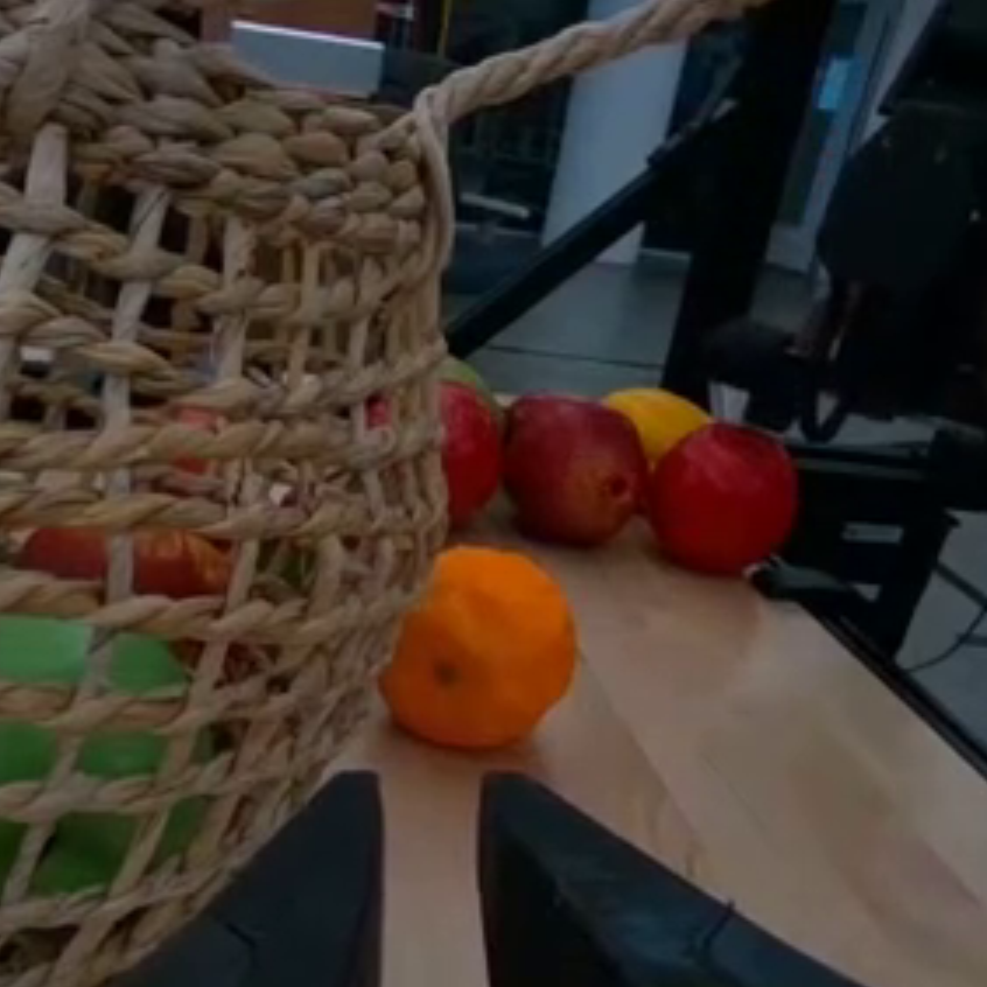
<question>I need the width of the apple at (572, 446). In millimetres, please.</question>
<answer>78 millimetres</answer>
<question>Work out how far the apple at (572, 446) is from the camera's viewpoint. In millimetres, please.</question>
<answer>629 millimetres</answer>
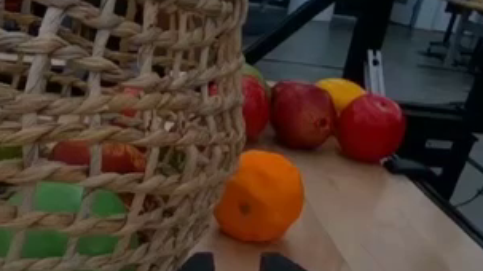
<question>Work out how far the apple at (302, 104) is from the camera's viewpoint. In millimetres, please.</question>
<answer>629 millimetres</answer>
